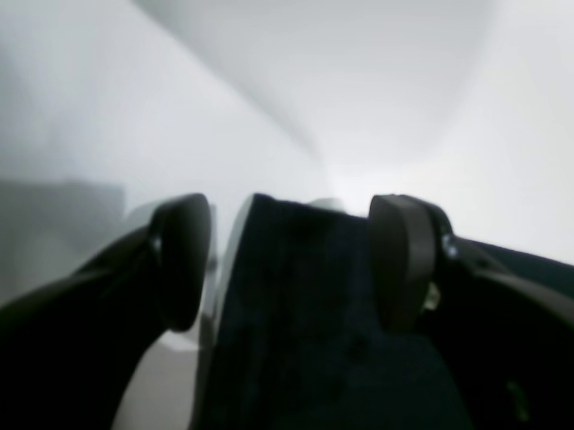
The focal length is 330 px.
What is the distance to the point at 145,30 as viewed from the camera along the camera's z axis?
0.120 m

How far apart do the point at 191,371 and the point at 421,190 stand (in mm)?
111

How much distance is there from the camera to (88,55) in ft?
0.388

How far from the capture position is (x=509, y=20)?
136mm

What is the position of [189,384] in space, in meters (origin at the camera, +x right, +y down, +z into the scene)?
(-0.035, 0.061, 0.116)

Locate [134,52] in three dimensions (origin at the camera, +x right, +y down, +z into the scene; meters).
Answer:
(-0.056, -0.059, 0.120)

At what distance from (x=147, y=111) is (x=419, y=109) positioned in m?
0.105

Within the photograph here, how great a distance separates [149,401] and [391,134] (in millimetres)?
136

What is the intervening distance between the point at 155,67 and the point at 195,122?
25 millimetres

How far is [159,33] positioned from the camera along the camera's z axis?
121 millimetres

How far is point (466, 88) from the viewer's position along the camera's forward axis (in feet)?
0.437

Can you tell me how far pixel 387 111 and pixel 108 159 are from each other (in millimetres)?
107

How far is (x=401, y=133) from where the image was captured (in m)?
0.130

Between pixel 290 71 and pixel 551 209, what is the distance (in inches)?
4.97

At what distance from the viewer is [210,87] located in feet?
0.403

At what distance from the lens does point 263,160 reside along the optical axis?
124 millimetres

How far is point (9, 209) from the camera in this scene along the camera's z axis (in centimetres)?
11.5

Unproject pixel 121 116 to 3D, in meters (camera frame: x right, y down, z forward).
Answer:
(-0.060, -0.036, 0.119)
